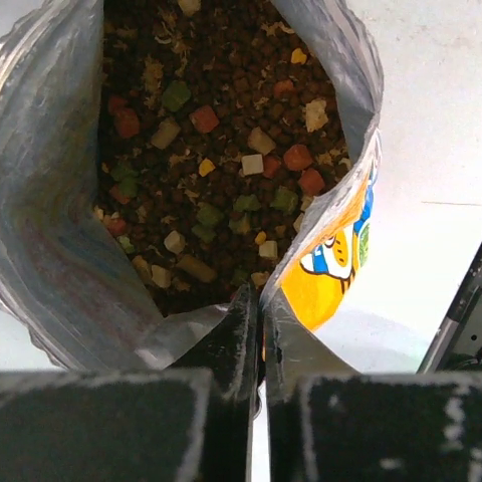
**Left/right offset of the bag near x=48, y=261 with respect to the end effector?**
Left: 3.3 in.

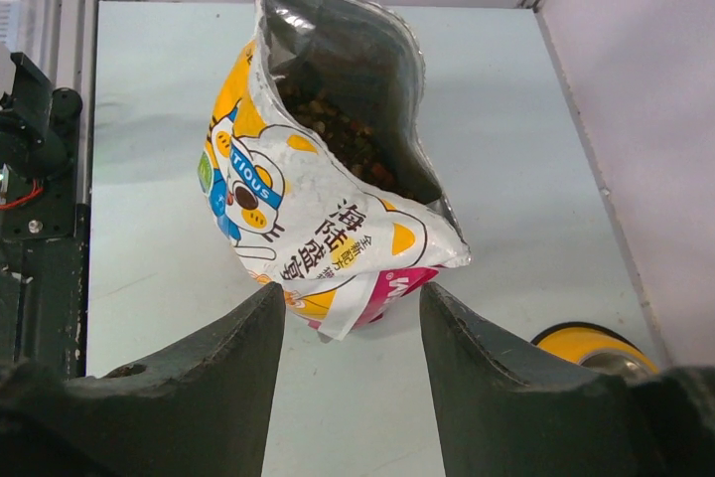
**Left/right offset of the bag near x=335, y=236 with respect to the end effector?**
Left: 0.5 in.

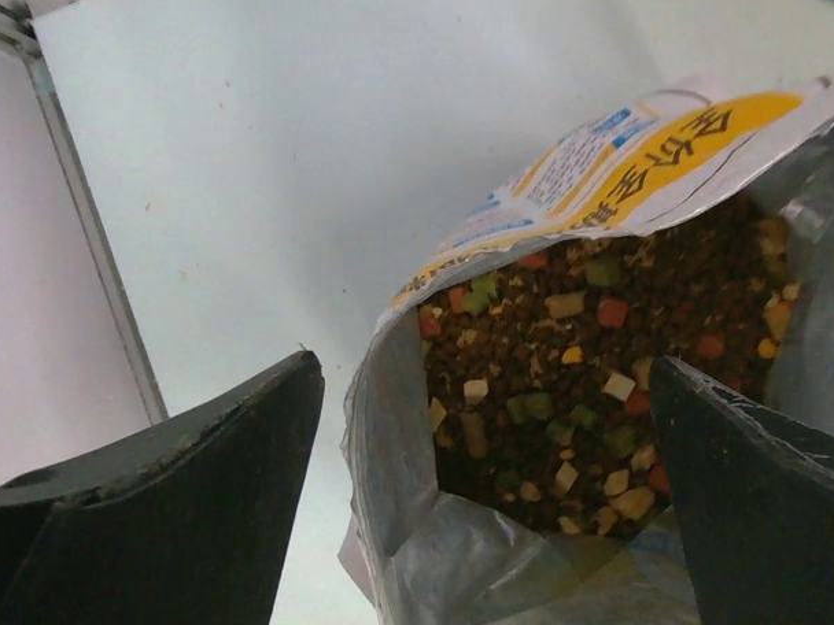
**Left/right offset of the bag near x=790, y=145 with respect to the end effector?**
Right: 3.1 in.

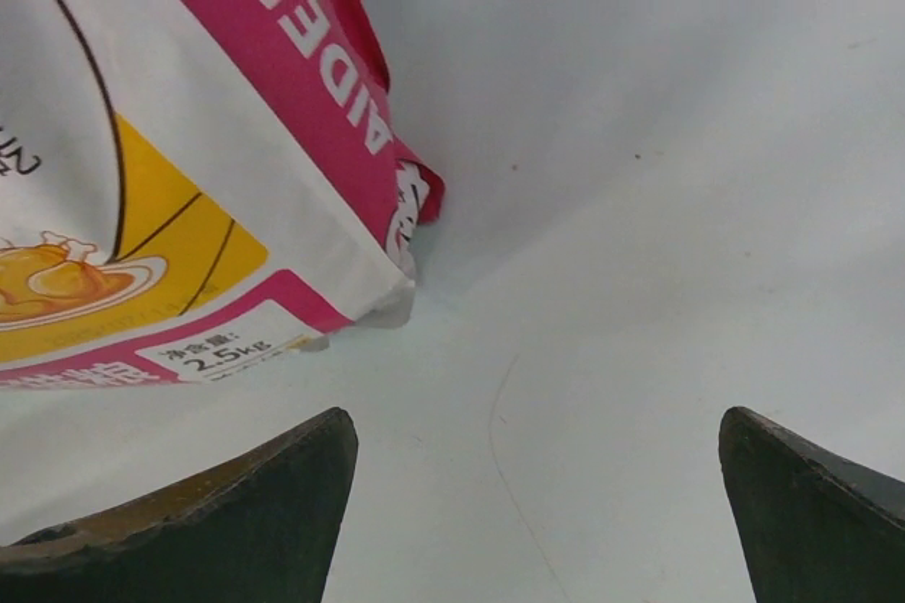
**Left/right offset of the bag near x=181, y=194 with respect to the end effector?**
Left: 3.8 in.

